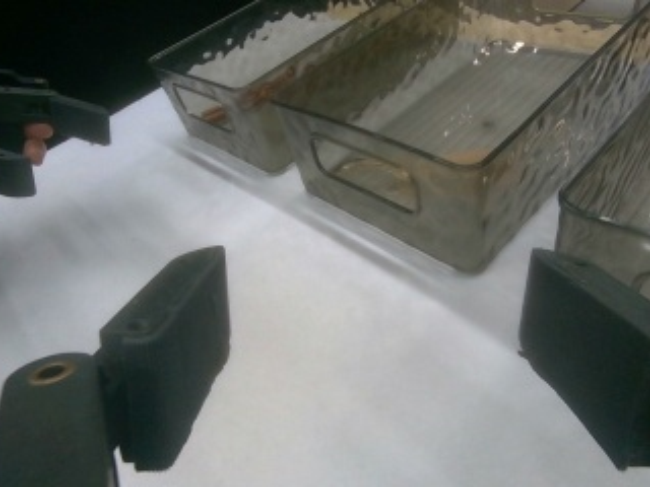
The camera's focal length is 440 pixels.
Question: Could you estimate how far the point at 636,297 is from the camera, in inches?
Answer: About 2.9 inches.

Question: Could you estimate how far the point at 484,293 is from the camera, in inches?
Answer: About 9.2 inches.

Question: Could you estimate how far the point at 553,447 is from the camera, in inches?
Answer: About 6.9 inches.

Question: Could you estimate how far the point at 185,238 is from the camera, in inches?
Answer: About 13.0 inches.

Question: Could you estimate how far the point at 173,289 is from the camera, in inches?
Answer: About 3.1 inches.

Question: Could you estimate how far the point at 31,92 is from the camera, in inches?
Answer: About 11.3 inches.

